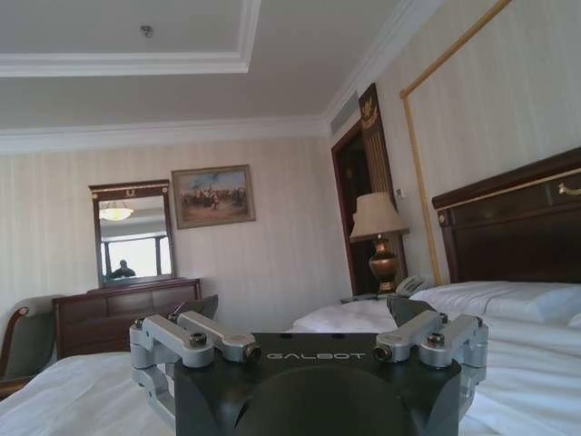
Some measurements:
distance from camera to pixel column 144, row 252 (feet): 11.2
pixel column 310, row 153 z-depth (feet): 12.9
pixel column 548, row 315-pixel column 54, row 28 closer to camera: pixel column 548, row 315
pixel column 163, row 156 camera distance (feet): 11.8
